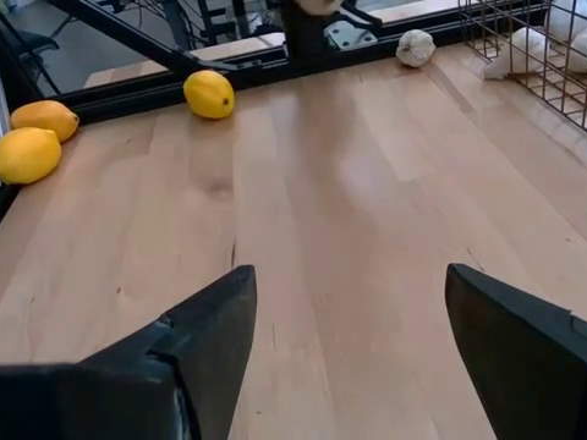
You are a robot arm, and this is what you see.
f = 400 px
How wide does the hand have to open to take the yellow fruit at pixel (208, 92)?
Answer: approx. 2.1 in
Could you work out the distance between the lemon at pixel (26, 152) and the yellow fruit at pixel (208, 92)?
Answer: approx. 7.6 in
